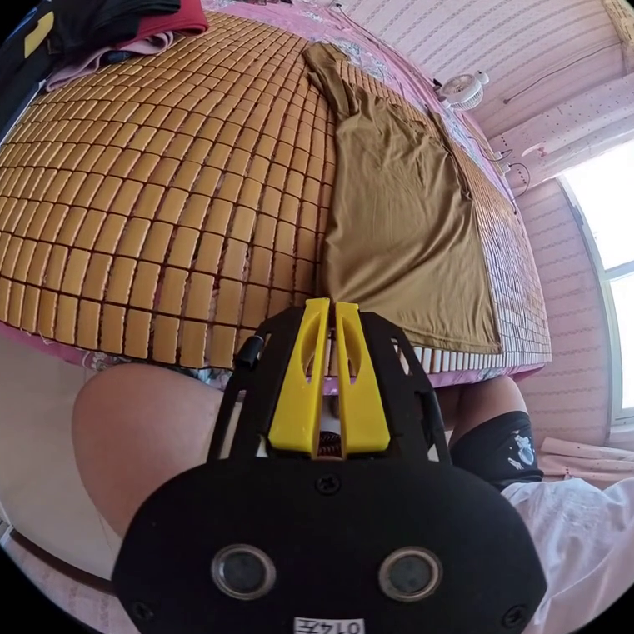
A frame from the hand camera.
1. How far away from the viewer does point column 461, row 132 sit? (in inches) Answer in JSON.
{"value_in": 39.2}
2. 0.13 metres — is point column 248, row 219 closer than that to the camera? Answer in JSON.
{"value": false}
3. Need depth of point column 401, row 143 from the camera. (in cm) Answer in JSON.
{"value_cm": 53.7}
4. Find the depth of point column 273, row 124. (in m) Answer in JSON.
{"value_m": 0.330}
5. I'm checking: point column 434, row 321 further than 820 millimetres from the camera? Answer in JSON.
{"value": false}
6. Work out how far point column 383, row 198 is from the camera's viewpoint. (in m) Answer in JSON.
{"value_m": 0.432}
